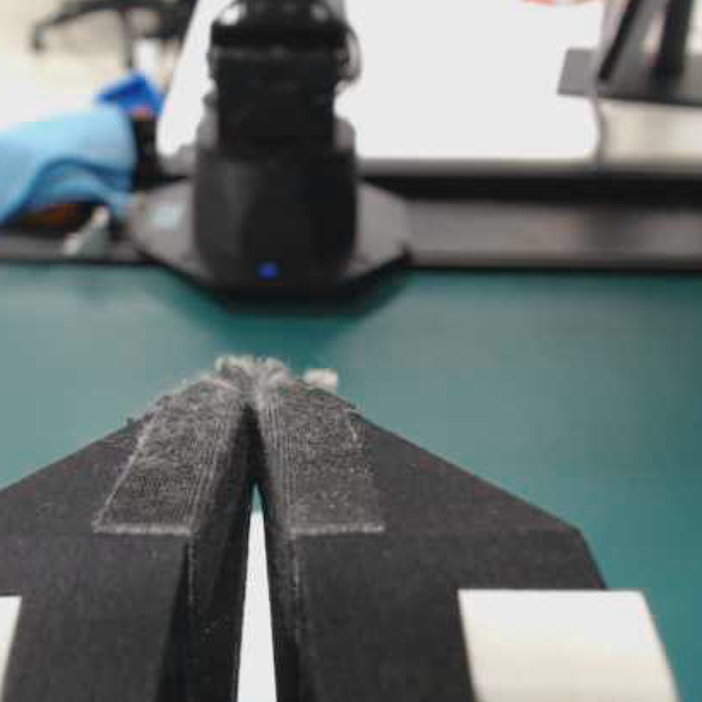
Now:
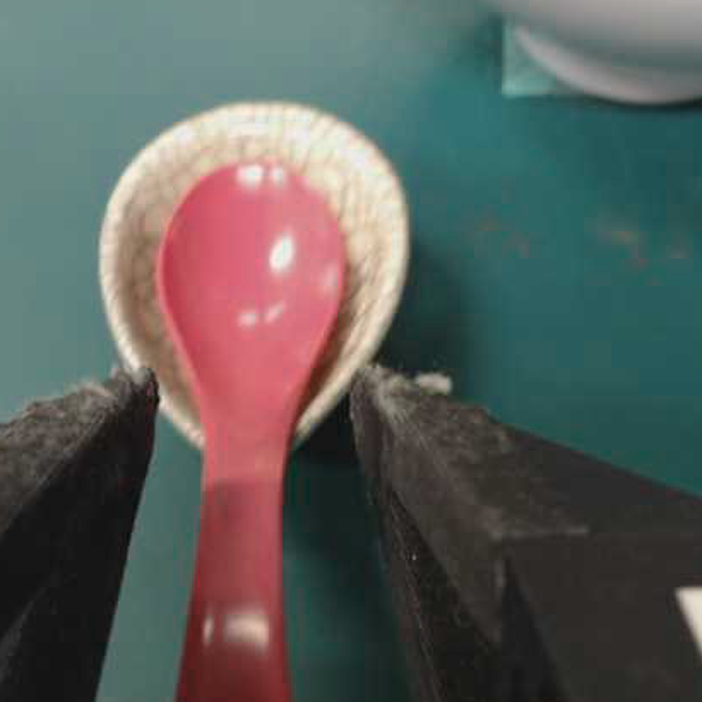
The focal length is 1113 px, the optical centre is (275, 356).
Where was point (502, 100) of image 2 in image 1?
out of view
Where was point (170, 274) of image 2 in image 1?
out of view
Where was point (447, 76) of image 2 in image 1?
out of view
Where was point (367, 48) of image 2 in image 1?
out of view
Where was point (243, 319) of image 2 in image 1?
out of view
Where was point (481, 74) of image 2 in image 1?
out of view
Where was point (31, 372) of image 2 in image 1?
out of view
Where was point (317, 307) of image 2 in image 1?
out of view
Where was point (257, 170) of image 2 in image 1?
out of view
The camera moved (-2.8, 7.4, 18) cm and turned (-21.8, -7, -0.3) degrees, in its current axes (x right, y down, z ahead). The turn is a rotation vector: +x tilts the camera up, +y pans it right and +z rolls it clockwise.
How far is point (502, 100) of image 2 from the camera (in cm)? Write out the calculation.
Same point in image 1: out of view, so can't triangulate
Depth by eye ≈ 28.7 cm
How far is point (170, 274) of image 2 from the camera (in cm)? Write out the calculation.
Same point in image 1: out of view, so can't triangulate
Depth by eye ≈ 22.9 cm
